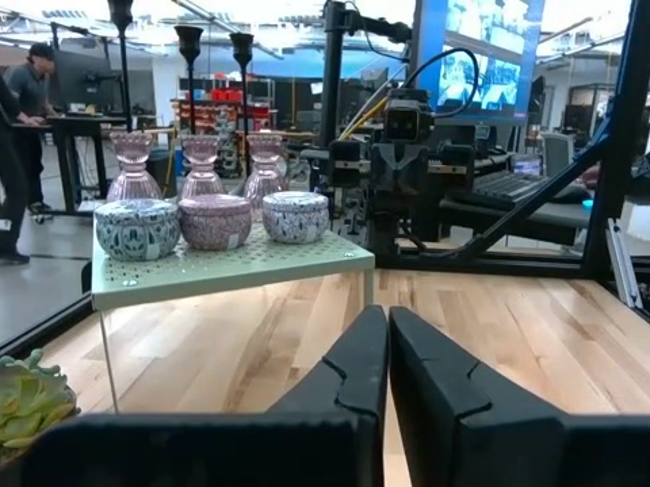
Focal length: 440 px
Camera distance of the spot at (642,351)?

47.4 cm

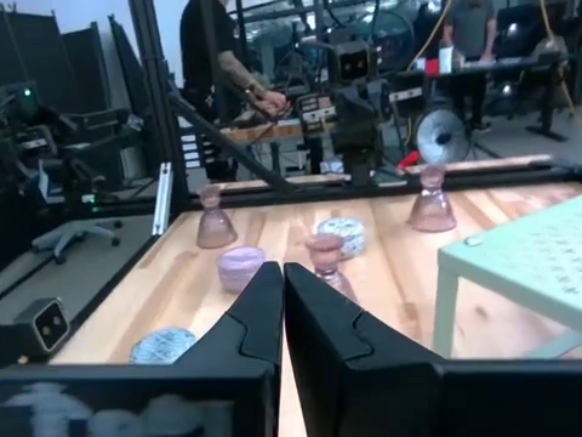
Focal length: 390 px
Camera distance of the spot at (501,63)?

419.1 cm

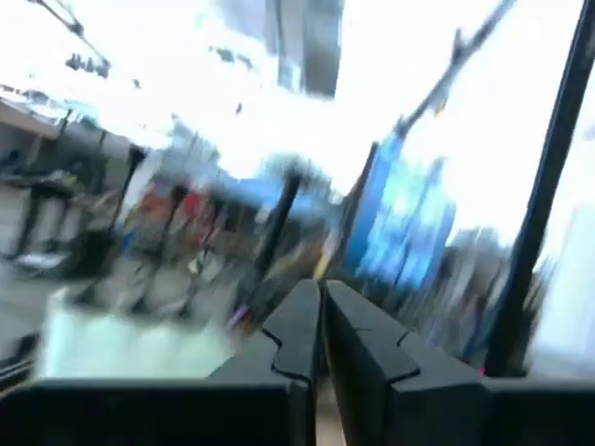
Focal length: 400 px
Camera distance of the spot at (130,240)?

370.9 cm

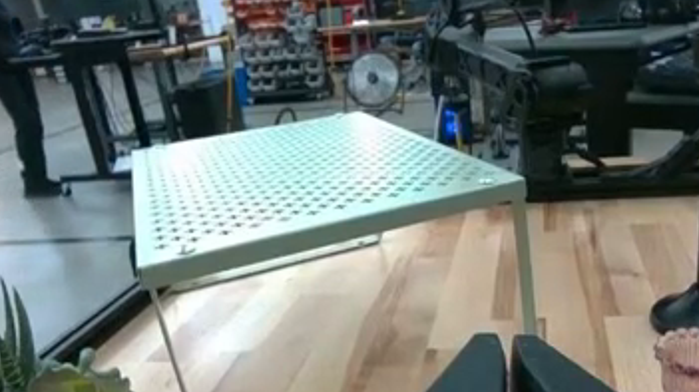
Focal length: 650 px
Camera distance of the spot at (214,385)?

49.0 cm

